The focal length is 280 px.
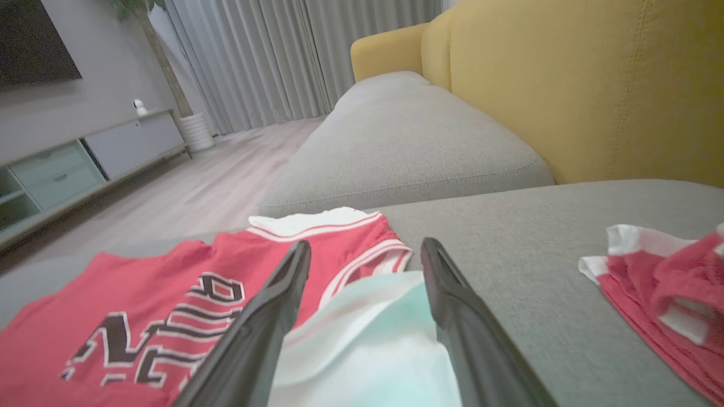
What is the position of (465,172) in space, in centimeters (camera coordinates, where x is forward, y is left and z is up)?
(46.6, -17.2, 9.1)

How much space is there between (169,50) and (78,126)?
1.53m

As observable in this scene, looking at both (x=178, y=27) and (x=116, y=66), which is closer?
(x=116, y=66)

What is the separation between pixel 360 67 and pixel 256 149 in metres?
1.17

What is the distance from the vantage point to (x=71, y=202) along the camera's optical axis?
1.68 m

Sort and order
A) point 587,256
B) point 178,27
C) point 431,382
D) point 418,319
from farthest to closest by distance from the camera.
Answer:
1. point 178,27
2. point 587,256
3. point 418,319
4. point 431,382

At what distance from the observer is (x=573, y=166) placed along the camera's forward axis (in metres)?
0.46

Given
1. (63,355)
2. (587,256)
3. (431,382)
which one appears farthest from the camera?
(63,355)

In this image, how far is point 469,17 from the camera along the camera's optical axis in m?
0.93

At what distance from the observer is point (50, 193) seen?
1574 millimetres

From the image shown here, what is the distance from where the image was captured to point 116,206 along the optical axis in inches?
75.20

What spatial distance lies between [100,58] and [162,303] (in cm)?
326.0

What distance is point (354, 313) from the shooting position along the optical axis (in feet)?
0.51

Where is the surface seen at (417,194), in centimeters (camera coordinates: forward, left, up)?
(47.4, -9.3, 5.5)

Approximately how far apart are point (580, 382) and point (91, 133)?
266.4cm

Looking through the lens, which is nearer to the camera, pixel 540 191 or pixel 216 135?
pixel 540 191

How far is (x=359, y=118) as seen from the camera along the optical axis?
33.09 inches

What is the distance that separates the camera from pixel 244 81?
3325mm

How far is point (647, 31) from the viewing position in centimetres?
31.2

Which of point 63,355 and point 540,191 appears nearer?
point 63,355

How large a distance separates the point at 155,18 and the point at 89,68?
1.18 m

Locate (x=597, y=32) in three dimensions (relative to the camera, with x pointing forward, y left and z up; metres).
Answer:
(0.365, -0.323, 0.267)

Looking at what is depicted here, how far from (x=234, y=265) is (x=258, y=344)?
203mm
